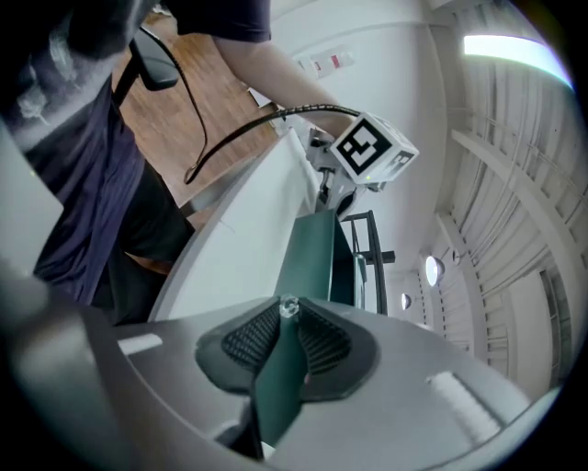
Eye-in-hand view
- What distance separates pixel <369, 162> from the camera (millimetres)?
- 102 millimetres
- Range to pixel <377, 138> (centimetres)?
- 9.2 centimetres
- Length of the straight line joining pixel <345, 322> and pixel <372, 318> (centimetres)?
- 1.6 centimetres
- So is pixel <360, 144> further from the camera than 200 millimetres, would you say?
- no
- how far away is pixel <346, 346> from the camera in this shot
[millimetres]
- 54 millimetres
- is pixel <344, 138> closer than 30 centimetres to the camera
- yes
